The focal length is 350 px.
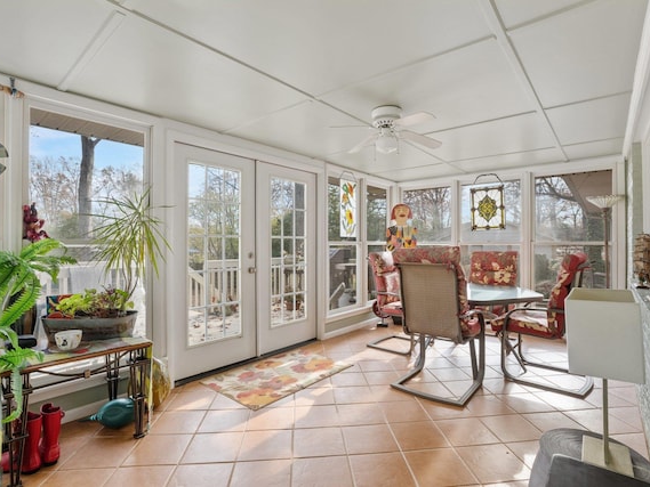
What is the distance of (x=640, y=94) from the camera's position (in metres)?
2.08

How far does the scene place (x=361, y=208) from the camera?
505 centimetres

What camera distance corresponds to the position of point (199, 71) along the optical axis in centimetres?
206

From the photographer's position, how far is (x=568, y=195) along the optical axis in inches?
173

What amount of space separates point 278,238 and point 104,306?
6.22 ft

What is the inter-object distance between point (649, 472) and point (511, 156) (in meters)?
3.54

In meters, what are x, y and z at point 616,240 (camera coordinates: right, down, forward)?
(3.42, -0.04, 3.99)

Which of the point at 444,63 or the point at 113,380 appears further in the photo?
the point at 113,380

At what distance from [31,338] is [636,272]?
11.9ft

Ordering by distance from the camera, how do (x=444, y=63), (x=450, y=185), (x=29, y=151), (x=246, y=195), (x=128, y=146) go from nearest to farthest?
(x=444, y=63), (x=29, y=151), (x=128, y=146), (x=246, y=195), (x=450, y=185)

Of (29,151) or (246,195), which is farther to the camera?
(246,195)

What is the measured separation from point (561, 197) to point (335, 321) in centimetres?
335

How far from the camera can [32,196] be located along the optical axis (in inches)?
92.7

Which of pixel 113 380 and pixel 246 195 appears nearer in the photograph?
pixel 113 380

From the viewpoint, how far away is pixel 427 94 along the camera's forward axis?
233 centimetres

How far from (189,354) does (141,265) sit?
1.00 m

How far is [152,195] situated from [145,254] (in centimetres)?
49

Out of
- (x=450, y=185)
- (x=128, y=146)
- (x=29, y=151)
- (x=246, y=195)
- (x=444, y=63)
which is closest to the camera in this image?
(x=444, y=63)

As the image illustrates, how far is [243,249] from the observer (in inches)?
141

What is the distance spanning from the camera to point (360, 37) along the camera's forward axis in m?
1.69

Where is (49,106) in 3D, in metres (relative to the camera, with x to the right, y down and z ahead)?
(-1.85, -0.92, 2.38)

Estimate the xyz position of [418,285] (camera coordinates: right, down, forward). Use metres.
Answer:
(0.78, 0.35, 2.85)

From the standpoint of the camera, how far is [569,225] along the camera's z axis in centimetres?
436
